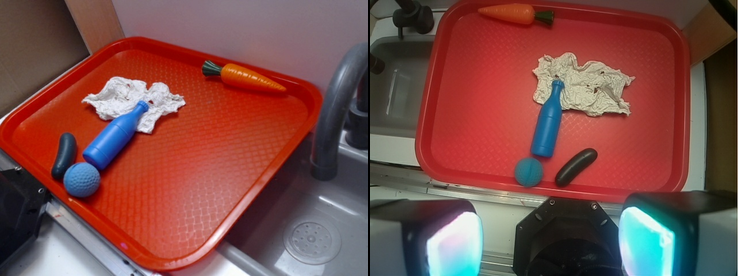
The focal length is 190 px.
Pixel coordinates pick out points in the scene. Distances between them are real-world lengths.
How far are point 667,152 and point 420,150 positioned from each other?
374 mm

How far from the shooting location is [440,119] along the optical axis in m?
0.292

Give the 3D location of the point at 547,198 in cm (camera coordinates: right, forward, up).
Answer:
(0.4, 27.0, -8.3)

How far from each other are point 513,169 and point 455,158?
90mm

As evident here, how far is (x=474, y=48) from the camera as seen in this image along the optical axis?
30.1 centimetres

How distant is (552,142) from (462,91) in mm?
164

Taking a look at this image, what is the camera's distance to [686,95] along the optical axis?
277mm

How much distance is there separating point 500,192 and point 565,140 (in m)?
0.123

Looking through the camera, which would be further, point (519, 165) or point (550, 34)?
point (550, 34)

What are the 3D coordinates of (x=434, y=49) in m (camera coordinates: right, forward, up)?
(-0.175, 0.288, 0.146)

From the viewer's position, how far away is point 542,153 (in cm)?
26.0

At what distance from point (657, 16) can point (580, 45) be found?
13.6cm

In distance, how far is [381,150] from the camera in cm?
29.2

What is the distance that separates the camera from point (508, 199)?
0.915 feet

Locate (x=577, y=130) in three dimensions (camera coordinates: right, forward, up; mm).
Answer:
(49, 289, 16)

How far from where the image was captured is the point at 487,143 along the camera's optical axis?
0.289 meters

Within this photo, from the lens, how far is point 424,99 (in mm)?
280

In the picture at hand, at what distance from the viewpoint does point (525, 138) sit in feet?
0.947

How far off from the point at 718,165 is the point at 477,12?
0.460 metres
